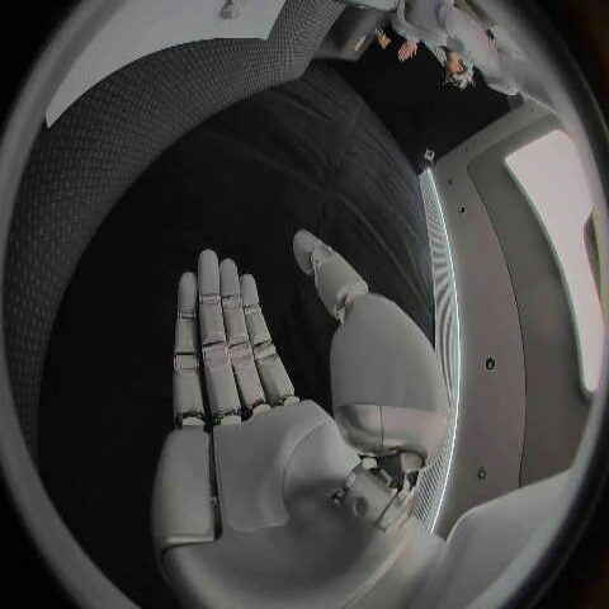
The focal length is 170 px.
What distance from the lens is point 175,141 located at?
0.665 feet
